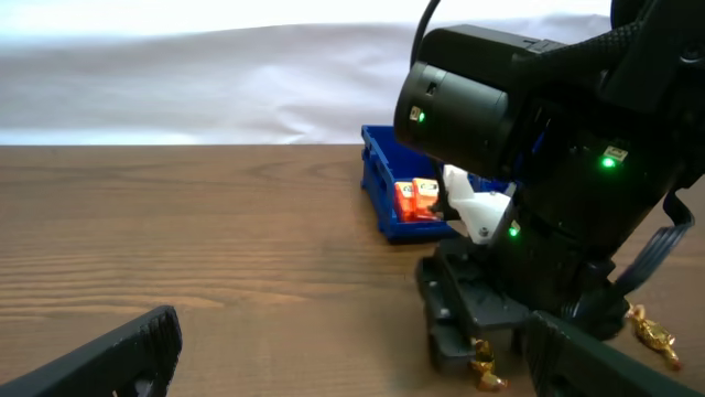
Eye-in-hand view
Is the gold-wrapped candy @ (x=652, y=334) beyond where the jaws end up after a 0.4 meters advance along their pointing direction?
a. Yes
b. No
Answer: b. No
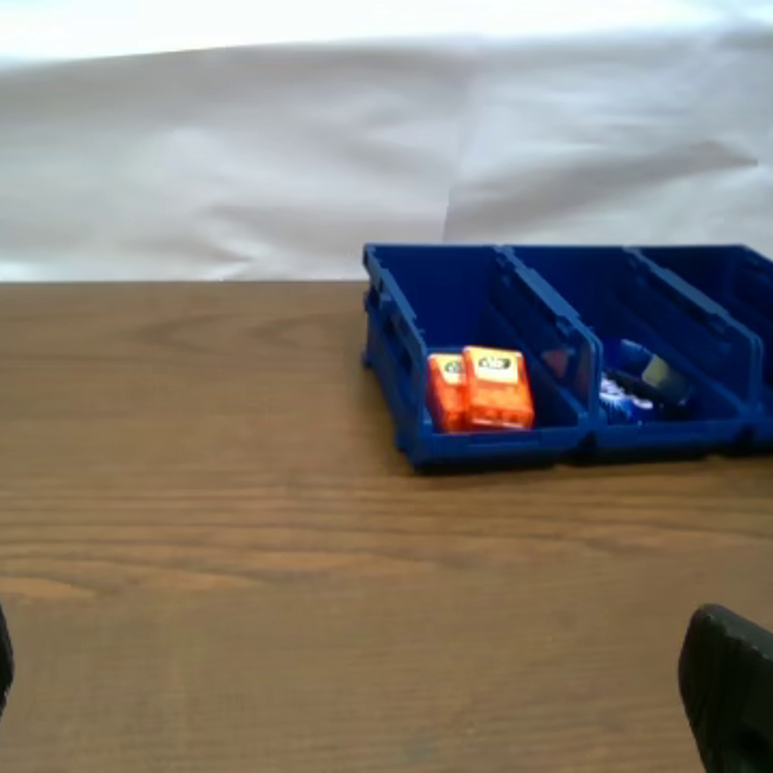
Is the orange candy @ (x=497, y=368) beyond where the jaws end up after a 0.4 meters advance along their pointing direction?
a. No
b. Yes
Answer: a. No
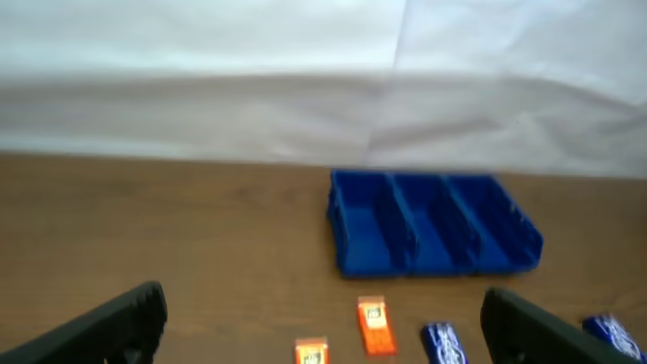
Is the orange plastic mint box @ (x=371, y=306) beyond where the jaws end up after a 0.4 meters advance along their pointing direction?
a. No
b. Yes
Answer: a. No
